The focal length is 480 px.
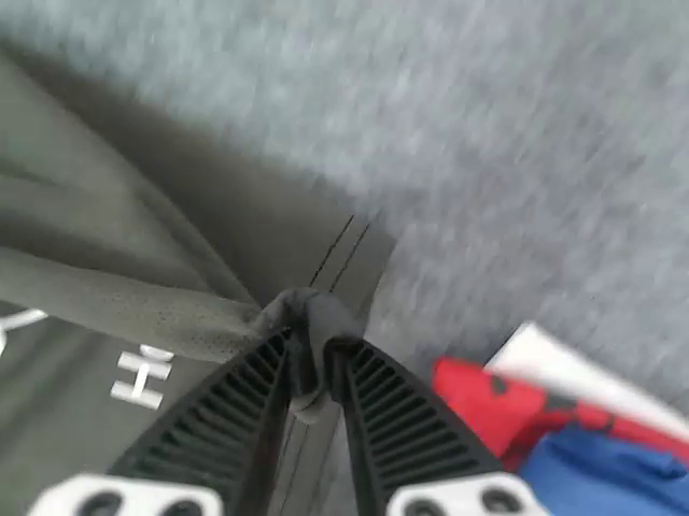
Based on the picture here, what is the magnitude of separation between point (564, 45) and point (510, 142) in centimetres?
4.3

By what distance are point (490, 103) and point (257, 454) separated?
159 millimetres

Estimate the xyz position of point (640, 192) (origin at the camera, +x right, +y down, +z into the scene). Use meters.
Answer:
(0.123, -0.029, 0.211)

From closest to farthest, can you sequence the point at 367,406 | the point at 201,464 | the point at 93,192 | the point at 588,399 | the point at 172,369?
the point at 201,464, the point at 367,406, the point at 93,192, the point at 172,369, the point at 588,399

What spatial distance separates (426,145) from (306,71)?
5.4 cm

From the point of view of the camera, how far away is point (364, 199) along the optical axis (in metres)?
0.192

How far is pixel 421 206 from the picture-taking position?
0.643 ft

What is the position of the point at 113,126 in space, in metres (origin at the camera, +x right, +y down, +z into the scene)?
(-0.086, -0.047, 0.172)

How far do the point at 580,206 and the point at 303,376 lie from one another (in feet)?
0.487

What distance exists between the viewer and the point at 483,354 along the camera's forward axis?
0.213 metres

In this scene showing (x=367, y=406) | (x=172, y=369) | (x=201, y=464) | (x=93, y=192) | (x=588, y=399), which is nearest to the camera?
(x=201, y=464)

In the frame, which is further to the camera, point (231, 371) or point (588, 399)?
point (588, 399)

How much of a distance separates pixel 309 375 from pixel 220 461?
0.042 metres

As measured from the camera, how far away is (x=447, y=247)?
0.659ft

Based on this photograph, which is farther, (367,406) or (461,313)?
(461,313)

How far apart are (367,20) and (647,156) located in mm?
131

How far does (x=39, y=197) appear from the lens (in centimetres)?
15.8

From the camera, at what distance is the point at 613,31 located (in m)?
0.196

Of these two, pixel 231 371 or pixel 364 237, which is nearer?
pixel 231 371

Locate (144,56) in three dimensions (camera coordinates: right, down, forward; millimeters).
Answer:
(-73, -71, 169)

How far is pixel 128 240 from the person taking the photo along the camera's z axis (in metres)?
0.161

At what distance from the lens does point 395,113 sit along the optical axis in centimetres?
18.7

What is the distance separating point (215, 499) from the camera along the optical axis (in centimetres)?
7.3
